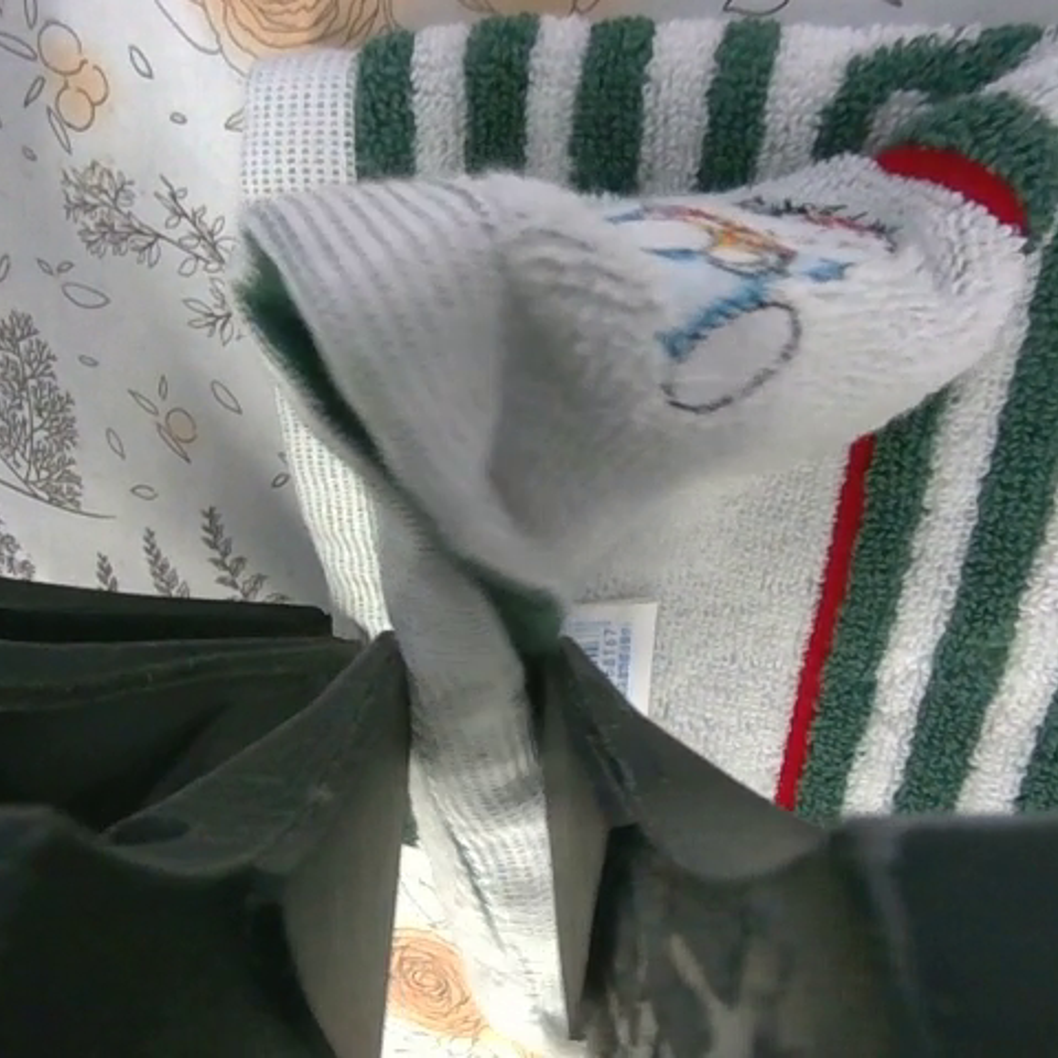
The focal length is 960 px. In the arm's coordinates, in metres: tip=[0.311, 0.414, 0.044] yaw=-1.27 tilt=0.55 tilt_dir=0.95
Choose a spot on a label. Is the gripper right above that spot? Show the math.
Label: pixel (611, 627)
Where the gripper would land: (474, 651)
Offset right in the picture ≈ 0.018 m
Offset up in the picture ≈ 0.001 m
Picture right, in the arm's axes = (cos(yaw), sin(yaw)) = (cos(-1.27), sin(-1.27)) = (0.296, -0.955)
Picture up, in the arm's axes = (-sin(yaw), cos(yaw)) = (0.955, 0.296)
Move = offset right × picture right + offset up × picture up = 0.018 × (0.296, -0.955) + 0.001 × (0.955, 0.296) = (0.006, -0.017) m
New position = tip + move = (0.311, 0.414) + (0.006, -0.017) = (0.317, 0.397) m
Length of the move = √(0.006² + (-0.017)²) = 0.018 m
Lined up (within 0.02 m)? 0.018 < 0.02, so yes
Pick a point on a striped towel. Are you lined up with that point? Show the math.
Striped towel: pixel (1039, 607)
Where the gripper would land: (474, 651)
Offset right in the picture ≈ 0.079 m
Offset up in the picture ≈ 0.012 m
Picture right, in the arm's axes = (cos(yaw), sin(yaw)) = (cos(-1.27), sin(-1.27)) = (0.296, -0.955)
Picture up, in the arm's axes = (-sin(yaw), cos(yaw)) = (0.955, 0.296)
Move = offset right × picture right + offset up × picture up = 0.079 × (0.296, -0.955) + 0.012 × (0.955, 0.296) = (0.035, -0.072) m
New position = tip + move = (0.311, 0.414) + (0.035, -0.072) = (0.346, 0.342) m
Length of the move = √(0.035² + (-0.072)²) = 0.080 m
Lined up (within 0.02 m)? 0.080 ≥ 0.02, so no
